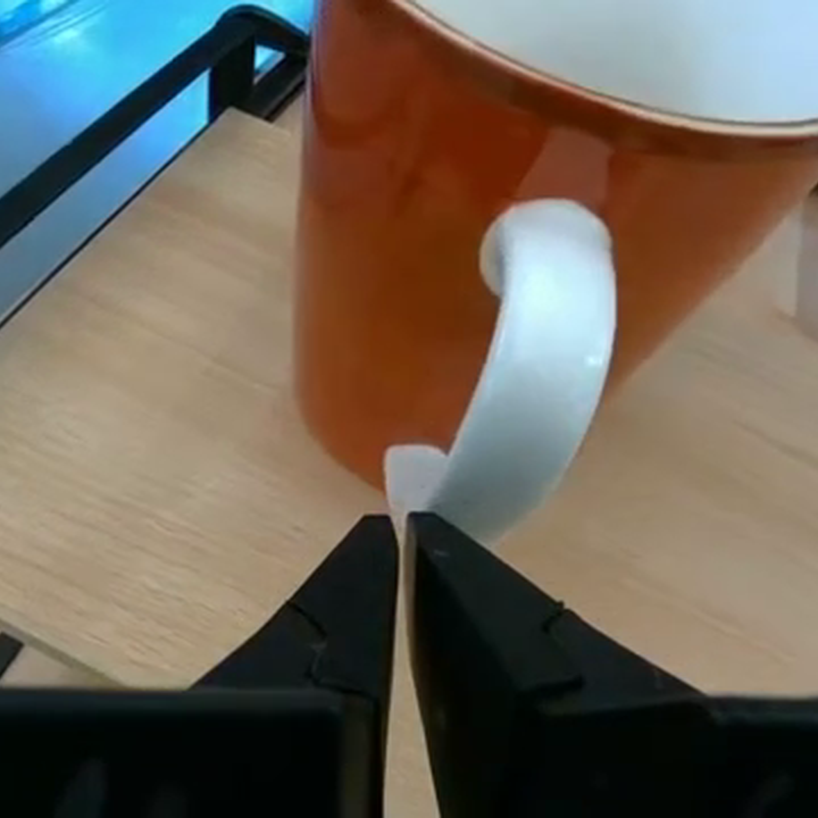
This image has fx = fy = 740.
[request] Which ways, and how much each, should the gripper shift so its fingertips land on the handle seen at x=480, y=485?
[reply] I can touch the handle seen at x=480, y=485 with my fingertips by moving 0.3 inches to the right, 0.6 inches up and 0.5 inches back.
[request] Depth reading at the cup seen at x=566, y=148?
[reply] From where the picture was taken, the cup seen at x=566, y=148 is about 3.7 inches away.
[request] Is the cup seen at x=566, y=148 to the gripper's left or to its right?
[reply] Compared with the jaws, the cup seen at x=566, y=148 is off to the right.
